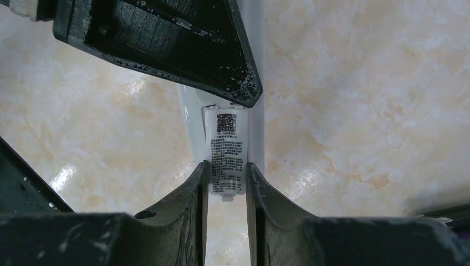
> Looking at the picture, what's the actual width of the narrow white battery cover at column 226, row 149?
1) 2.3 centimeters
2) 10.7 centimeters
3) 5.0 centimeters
1
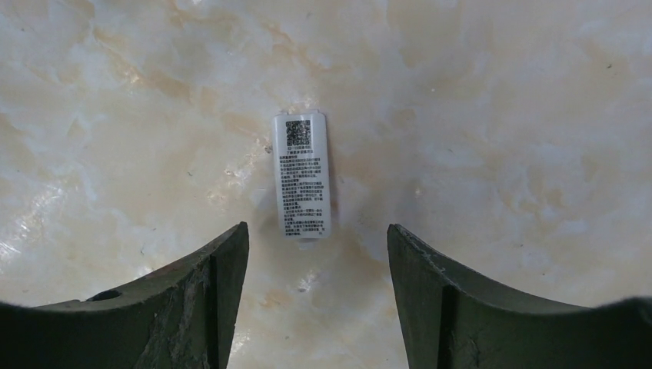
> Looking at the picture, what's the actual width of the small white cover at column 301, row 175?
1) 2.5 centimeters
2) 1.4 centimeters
1
